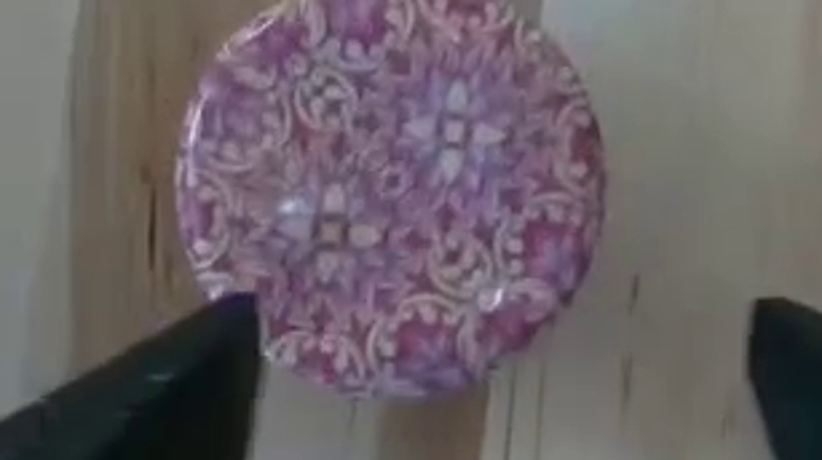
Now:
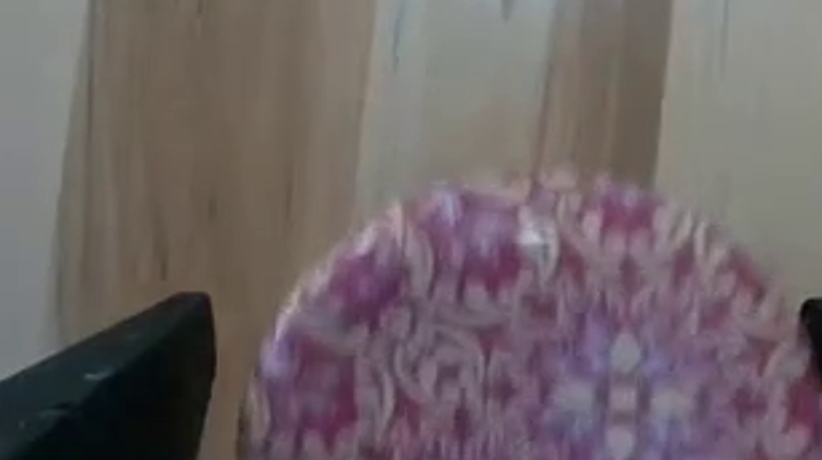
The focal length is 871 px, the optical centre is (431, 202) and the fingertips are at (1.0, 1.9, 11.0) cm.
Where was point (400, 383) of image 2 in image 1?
[296, 111]
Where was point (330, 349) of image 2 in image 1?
[249, 82]
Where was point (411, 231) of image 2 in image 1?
[311, 1]
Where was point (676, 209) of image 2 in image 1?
[504, 2]
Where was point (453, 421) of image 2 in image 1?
[333, 141]
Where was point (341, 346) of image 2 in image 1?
[257, 81]
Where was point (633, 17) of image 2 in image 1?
out of view
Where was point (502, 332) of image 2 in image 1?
[372, 78]
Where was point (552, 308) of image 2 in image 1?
[408, 62]
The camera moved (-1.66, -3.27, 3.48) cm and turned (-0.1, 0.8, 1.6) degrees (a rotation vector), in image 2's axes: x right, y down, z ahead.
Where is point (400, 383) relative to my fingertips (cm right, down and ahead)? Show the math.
Match in image 1: (296, 111)
Lens distortion: small
Without the rotation = (296, 111) rotated by (0.1, -0.8, -1.6) degrees = (281, 113)
Disparity in y = 113 - 383 = -270 px
Pixels from centre = 113 - 202 = -89 px
Depth = (focal length × move down - pixels from centre × move ahead) / disparity = (871 × (-3.27) - (-89) × 3.48) / (-270) = (-2848.17 - (-309.72)) / (-270) = -2538.45 / (-270) = 9.4 cm
Right of the camera = (x - centre x) × depth / focal length = (400 - 431) × 9.4 / 871 = -0.3 cm
Down from the camera = (y - centre y) × depth / focal length = (383 - 202) × 9.4 / 871 = 2.0 cm
Offset = (right, down, depth) - fingertips = (-0.3, 2.0, 9.4) - (1.0, 1.9, 11.0) = (-1.3, 0.1, -1.6) cm
Between the fingers? yes
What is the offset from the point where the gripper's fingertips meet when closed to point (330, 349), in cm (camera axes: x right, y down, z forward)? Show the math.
Match in image 1: (249, 82)
Lens distortion: small
Without the rotation = (249, 82) rotated by (0.1, -0.8, -1.6) degrees = (233, 85)
Disparity in y = 85 - 349 = -264 px
Pixels from centre = 85 - 202 = -117 px
Depth = (focal length × move down - pixels from centre × move ahead) / disparity = (871 × (-3.27) - (-117) × 3.48) / (-264) = (-2848.17 - (-407.16)) / (-264) = -2441.01 / (-264) = 9.2 cm
Right of the camera = (x - centre x) × depth / focal length = (330 - 431) × 9.2 / 871 = -1.1 cm
Down from the camera = (y - centre y) × depth / focal length = (349 - 202) × 9.2 / 871 = 1.6 cm
Offset = (right, down, depth) - fingertips = (-1.1, 1.6, 9.2) - (1.0, 1.9, 11.0) = (-2.1, -0.3, -1.8) cm
Between the fingers? maybe
